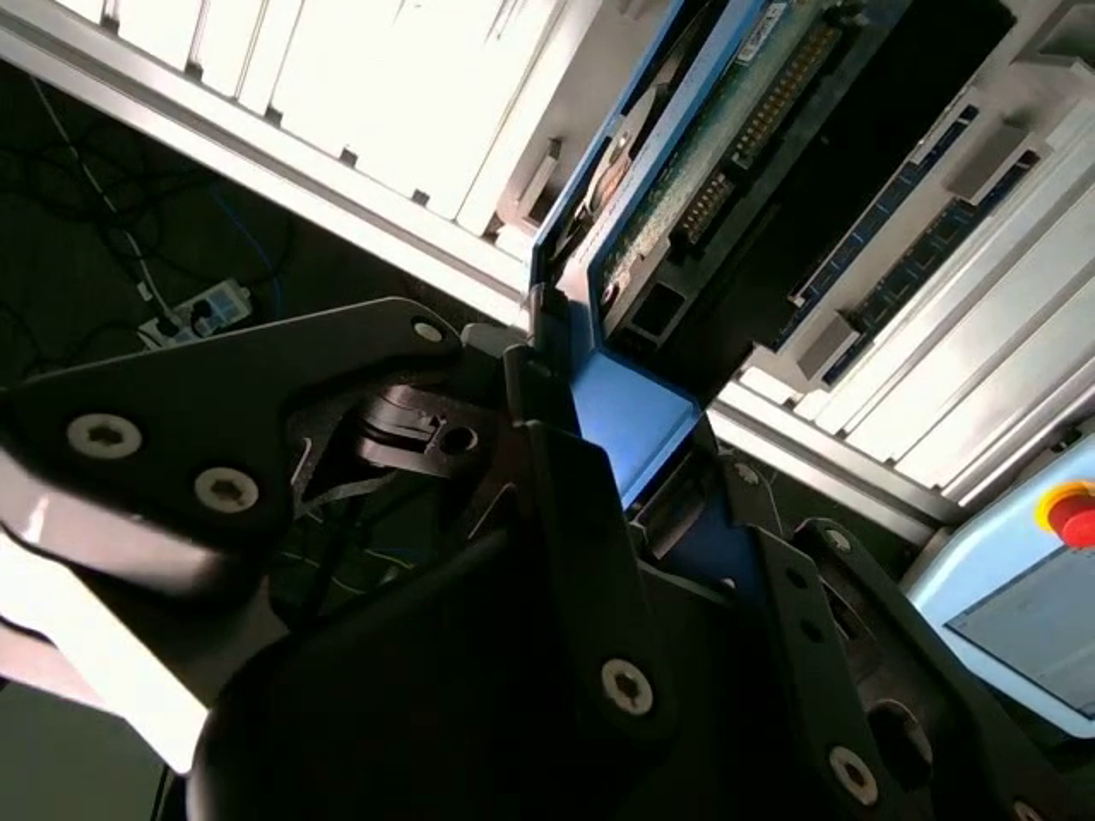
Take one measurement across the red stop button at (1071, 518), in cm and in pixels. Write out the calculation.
True size ≈ 2.8 cm
Endpoints: (1071, 495), (1071, 546)
Size in the image = 546 - 495 = 51 px
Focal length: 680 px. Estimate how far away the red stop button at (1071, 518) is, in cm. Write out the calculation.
Distance = focal length × true size / size in the image = 680 × 2.8 / 51 = 37.3 cm
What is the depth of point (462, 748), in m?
0.061
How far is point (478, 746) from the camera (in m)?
0.062
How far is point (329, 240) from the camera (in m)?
1.188
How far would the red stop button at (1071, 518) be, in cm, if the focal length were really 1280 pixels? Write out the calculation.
Distance = focal length × true size / size in the image = 1280 × 2.8 / 51 = 70.3 cm
